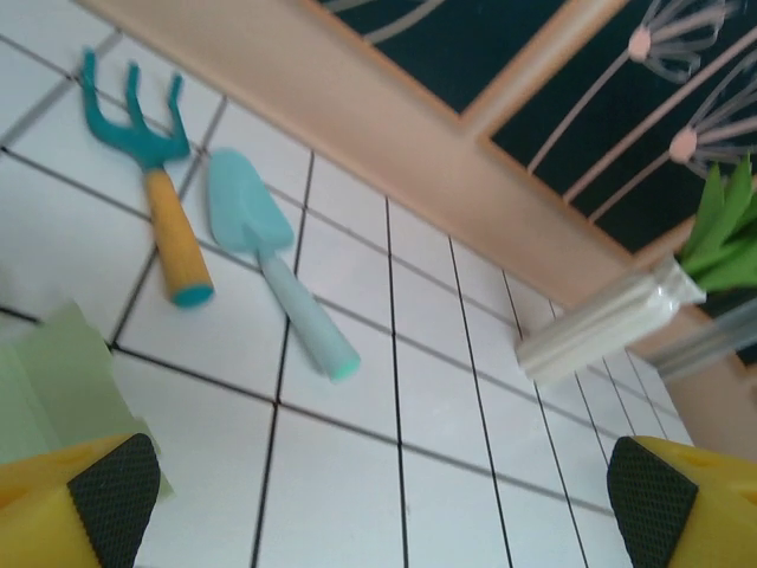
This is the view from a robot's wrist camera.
If the photo were rotated 360 degrees, which side would the vase end up on, left or right? right
In 'from the camera, the teal trowel is on the ___ of the vase', which option is incorrect, right or left? right
Which side of the photo is the teal trowel on, left or right? left
